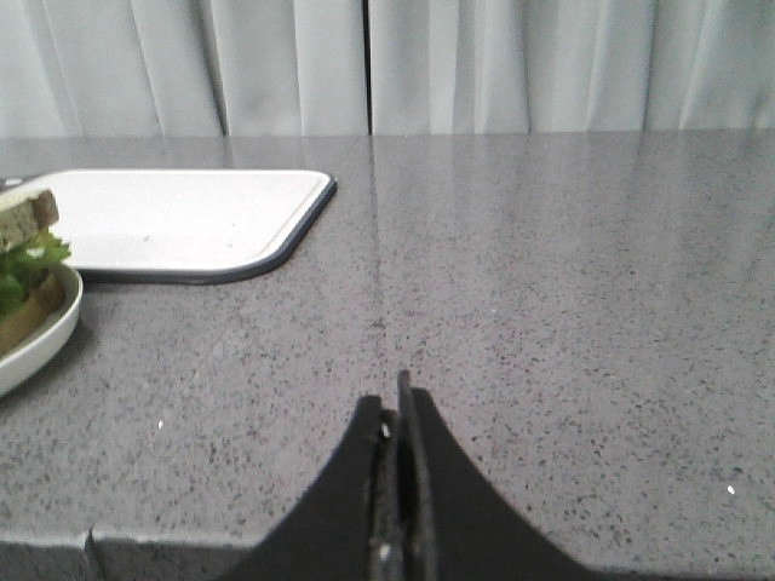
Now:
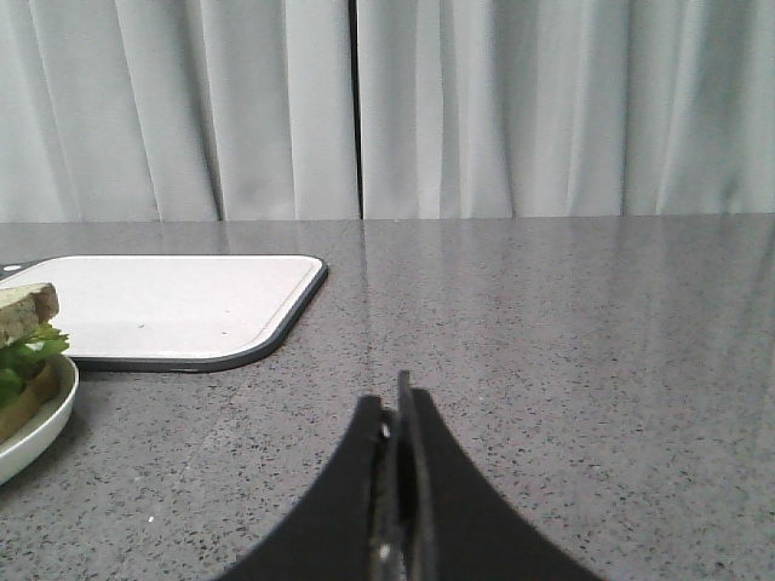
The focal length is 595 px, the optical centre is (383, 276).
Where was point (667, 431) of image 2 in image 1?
[686, 342]
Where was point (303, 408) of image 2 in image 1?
[312, 319]
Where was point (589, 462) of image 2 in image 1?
[604, 372]
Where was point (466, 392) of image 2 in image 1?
[479, 304]
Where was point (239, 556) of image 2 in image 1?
[249, 458]
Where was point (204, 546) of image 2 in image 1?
[214, 449]
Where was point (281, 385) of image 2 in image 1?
[290, 297]
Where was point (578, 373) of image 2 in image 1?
[594, 285]
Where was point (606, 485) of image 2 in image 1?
[621, 394]
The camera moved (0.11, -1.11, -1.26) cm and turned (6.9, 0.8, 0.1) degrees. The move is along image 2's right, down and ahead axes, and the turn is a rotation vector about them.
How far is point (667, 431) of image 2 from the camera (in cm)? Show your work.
In image 1: (686, 342)
Lens distortion: small
Without the rotation = (686, 342) rotated by (-6.9, -0.8, -0.1) degrees = (682, 415)
Parallax in y = 415 - 431 = -16 px
Pixels from centre = 415 - 276 = 139 px
Depth = (focal length × move down - pixels from centre × move ahead) / parallax = (595 × (-1.11) - 139 × (-1.26)) / (-16) = (-660.45 - (-175.14)) / (-16) = -485.31 / (-16) = 30.3 cm
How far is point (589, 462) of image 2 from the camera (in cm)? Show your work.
In image 1: (604, 372)
Lens distortion: small
Without the rotation = (604, 372) rotated by (-6.9, -0.8, -0.1) degrees = (601, 446)
Parallax in y = 446 - 462 = -16 px
Pixels from centre = 446 - 276 = 170 px
Depth = (focal length × move down - pixels from centre × move ahead) / parallax = (595 × (-1.11) - 170 × (-1.26)) / (-16) = (-660.45 - (-214.2)) / (-16) = -446.25 / (-16) = 27.9 cm
